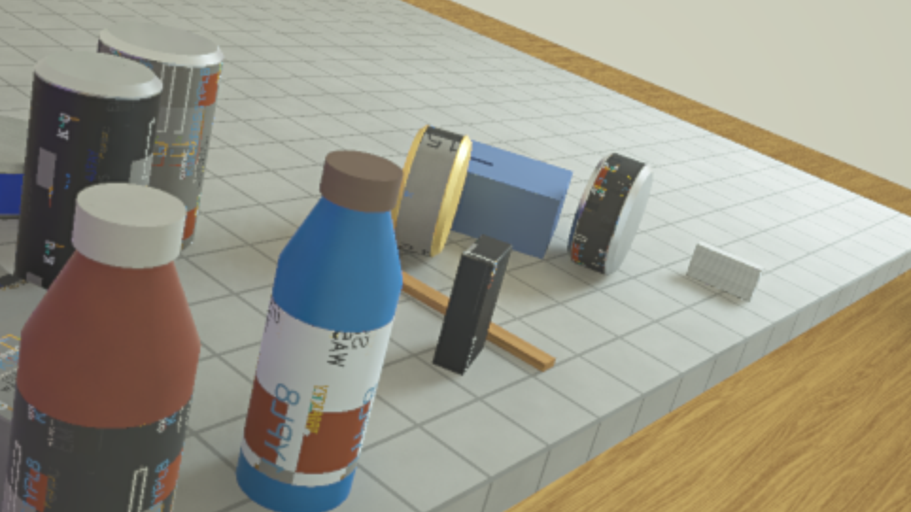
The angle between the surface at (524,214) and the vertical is 0 deg.
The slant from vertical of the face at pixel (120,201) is 90 deg.
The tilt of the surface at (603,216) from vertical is 14 deg.
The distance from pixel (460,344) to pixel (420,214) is 12.2 cm.
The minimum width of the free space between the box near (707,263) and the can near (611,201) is 4.6 cm.
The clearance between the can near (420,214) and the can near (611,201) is 8.1 cm.
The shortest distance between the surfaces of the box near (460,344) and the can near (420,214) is 7.7 cm.
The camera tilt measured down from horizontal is 23 deg.
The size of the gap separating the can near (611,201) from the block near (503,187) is 1.5 cm.
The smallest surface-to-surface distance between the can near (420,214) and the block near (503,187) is 0.6 cm.
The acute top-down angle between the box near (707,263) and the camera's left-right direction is 30 deg.
